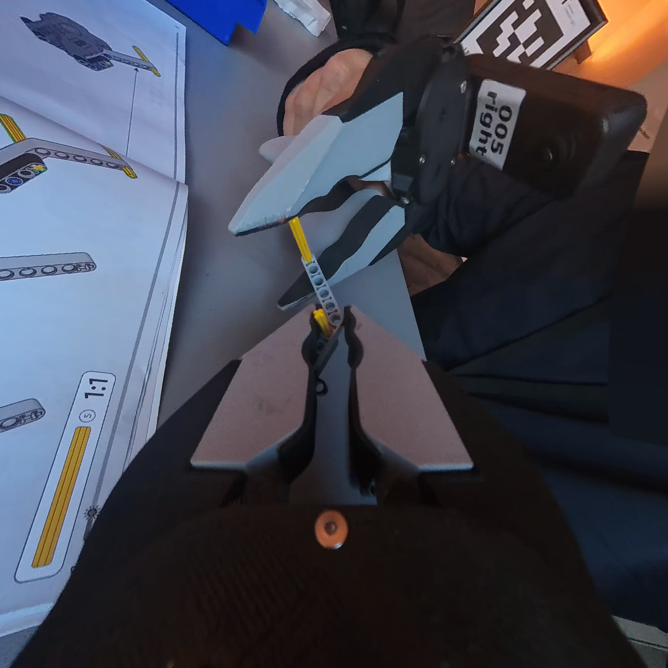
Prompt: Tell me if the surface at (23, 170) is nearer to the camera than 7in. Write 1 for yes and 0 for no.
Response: 1

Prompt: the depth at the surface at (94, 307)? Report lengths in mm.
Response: About 113mm.

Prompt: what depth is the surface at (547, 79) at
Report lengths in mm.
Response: About 137mm.

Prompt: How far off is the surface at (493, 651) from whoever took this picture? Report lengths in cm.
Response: About 3.8cm.

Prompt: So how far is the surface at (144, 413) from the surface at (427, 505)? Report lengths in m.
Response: About 0.113m.

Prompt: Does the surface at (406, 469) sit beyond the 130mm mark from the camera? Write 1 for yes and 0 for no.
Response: 0

